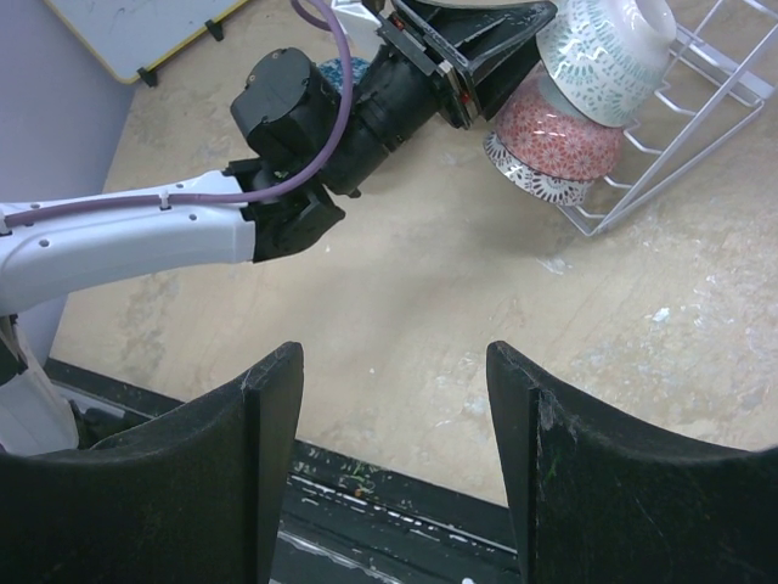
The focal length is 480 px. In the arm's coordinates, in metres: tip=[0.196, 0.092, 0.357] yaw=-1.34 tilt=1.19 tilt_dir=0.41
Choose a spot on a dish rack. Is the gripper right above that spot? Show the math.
Dish rack: at (733, 78)
Where the gripper would land: (541, 399)
Offset right in the picture ~ 0.169 m
Offset up in the picture ~ 0.221 m
Picture right, in the arm's axes = (cos(yaw), sin(yaw)) = (cos(-1.34), sin(-1.34)) = (0.229, -0.973)
Picture up, in the arm's axes = (-sin(yaw), cos(yaw)) = (0.973, 0.229)
Move = offset right * picture right + offset up * picture up = 0.169 * (0.229, -0.973) + 0.221 * (0.973, 0.229) = (0.254, -0.114) m
Goal = tip + move = (0.196, 0.092) + (0.254, -0.114) = (0.450, -0.022) m
Length of the move = sqrt(0.254**2 + (-0.114)**2) = 0.278 m
Lined up (within 0.02 m)? 0.278 >= 0.02, so no
